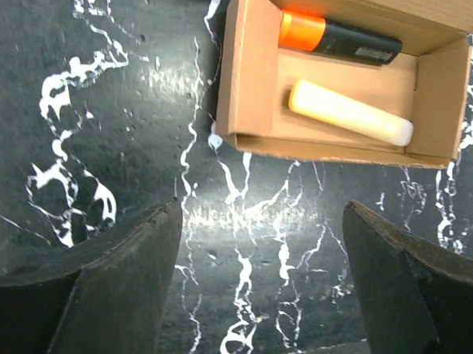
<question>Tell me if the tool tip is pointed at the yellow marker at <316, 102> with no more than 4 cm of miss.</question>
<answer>no</answer>
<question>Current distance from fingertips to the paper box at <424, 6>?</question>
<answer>18.8 cm</answer>
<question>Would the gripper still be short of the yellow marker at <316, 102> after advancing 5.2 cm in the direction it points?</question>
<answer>yes</answer>
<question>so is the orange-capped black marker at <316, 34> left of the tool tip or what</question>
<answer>no</answer>
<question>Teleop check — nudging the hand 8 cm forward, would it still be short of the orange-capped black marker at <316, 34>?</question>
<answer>yes</answer>
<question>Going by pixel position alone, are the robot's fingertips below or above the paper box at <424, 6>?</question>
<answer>below</answer>
